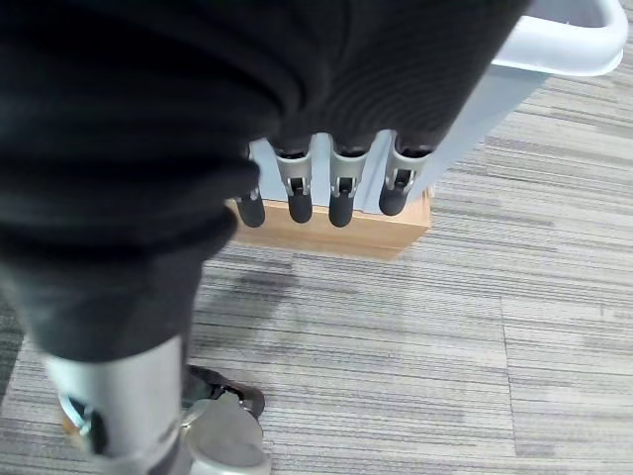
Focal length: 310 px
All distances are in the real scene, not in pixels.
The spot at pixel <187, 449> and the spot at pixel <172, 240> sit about 31 centimetres from each other.
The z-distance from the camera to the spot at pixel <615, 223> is 78 centimetres.
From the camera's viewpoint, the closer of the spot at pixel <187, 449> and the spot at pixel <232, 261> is the spot at pixel <187, 449>.
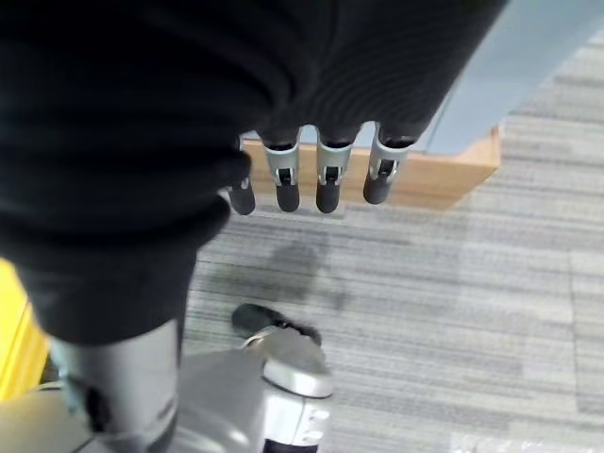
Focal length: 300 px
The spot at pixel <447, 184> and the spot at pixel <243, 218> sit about 41 centimetres from each other.
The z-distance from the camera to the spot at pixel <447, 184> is 55 centimetres.
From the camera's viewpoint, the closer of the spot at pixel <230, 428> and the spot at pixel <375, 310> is the spot at pixel <230, 428>.
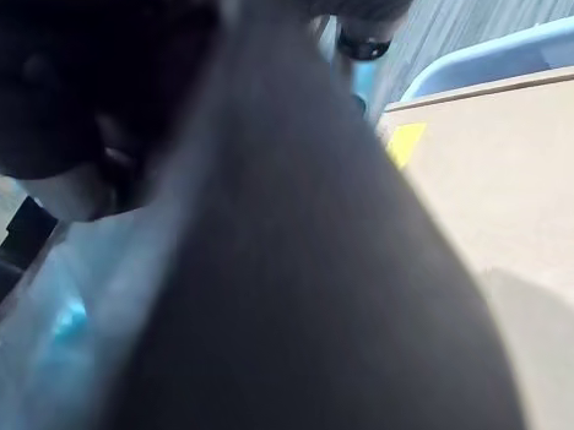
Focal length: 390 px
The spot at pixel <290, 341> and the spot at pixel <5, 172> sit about 6 centimetres from each other.
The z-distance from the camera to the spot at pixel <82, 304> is 7 centimetres.
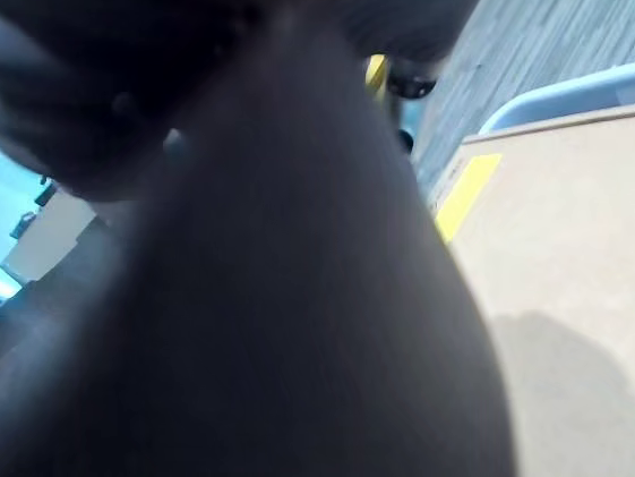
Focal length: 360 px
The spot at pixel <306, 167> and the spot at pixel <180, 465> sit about 6 centimetres from each other.
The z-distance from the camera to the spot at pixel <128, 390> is 7 centimetres.
